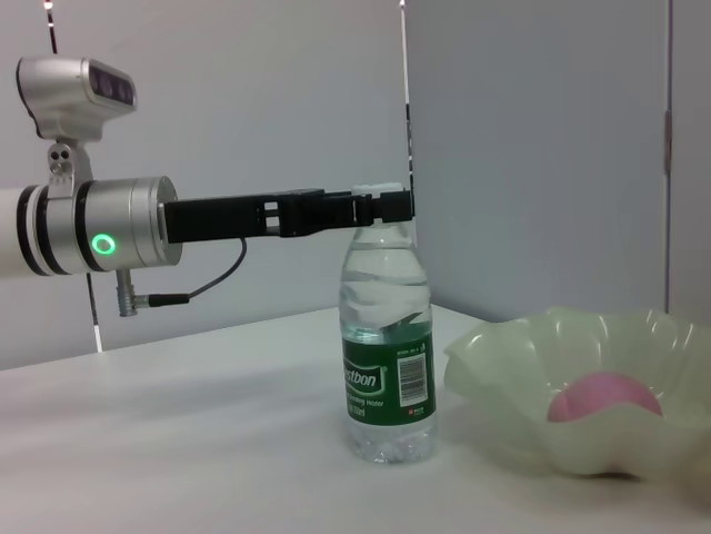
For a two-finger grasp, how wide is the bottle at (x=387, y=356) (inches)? It's about 2.3 in across.
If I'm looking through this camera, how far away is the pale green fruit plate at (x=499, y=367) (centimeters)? I'd say 50.2 cm.
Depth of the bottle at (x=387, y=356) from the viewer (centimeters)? About 41.5 cm from the camera.
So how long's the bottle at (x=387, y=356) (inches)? That's around 6.0 in.
